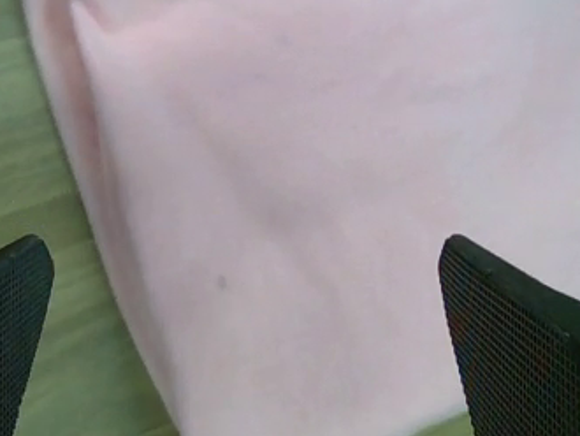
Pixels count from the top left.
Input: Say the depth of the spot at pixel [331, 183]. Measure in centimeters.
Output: 24.0cm
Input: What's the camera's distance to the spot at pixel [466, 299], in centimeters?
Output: 13.3cm
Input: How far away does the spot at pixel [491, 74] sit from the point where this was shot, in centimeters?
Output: 26.8cm
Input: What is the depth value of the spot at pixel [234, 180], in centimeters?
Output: 22.8cm
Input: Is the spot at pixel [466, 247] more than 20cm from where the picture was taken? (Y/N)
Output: N
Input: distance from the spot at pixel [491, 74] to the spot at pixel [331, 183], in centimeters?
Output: 8.3cm
